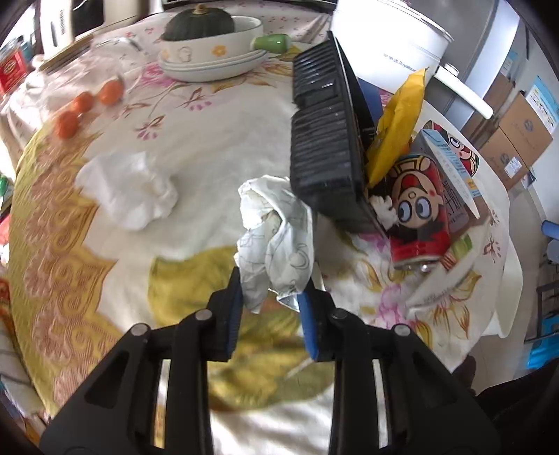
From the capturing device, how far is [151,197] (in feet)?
0.444

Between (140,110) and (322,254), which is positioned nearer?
(322,254)

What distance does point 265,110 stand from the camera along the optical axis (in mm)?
220

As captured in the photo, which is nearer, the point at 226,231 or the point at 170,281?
the point at 170,281

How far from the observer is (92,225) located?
0.443 ft

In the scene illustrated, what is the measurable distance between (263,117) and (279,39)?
0.369 ft

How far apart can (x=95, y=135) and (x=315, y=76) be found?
0.853 feet

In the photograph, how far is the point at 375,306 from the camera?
134 mm

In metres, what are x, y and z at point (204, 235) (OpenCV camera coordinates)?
(-0.046, 0.010, 0.146)

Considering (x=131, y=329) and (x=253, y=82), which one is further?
(x=253, y=82)

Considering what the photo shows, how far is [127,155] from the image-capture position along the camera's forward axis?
12.0 cm

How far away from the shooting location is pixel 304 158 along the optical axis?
0.083 m

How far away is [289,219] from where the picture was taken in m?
0.102

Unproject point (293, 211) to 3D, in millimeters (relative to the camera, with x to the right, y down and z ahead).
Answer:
(11, -5, 104)

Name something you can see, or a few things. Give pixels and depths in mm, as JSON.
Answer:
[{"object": "crumpled printed paper wrapper", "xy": [278, 238], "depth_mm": 101}, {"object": "white tissue wad", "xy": [131, 189], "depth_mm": 121}, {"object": "tilted black plastic tray", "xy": [325, 140], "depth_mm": 77}, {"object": "floral tabletop", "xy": [217, 116], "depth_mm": 209}, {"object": "red cartoon can", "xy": [418, 217], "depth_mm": 121}]

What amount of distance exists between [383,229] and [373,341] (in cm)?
8.5

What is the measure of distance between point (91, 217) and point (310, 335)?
18.7 centimetres

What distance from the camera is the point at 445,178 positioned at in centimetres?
15.1
